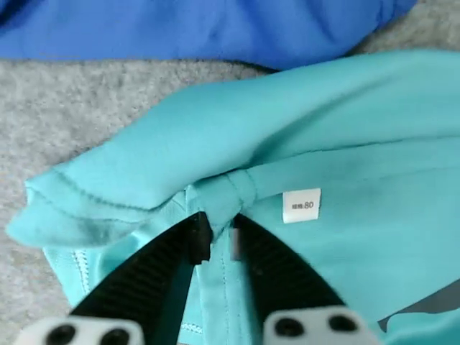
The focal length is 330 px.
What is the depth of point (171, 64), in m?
0.133
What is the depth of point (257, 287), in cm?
8.9
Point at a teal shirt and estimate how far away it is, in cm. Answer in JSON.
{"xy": [361, 129], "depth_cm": 13.6}
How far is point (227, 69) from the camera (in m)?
0.132
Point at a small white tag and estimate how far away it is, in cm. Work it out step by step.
Location: (300, 204)
Opposite edges: (283, 207), (319, 203)
Size in the image = sqrt((319 - 283)^2 + (207 - 203)^2) = 36 px
Actual size: about 1.6 cm
Depth = focal length * actual size / size in the image = 330 * 1.6 / 36 = 14.7 cm
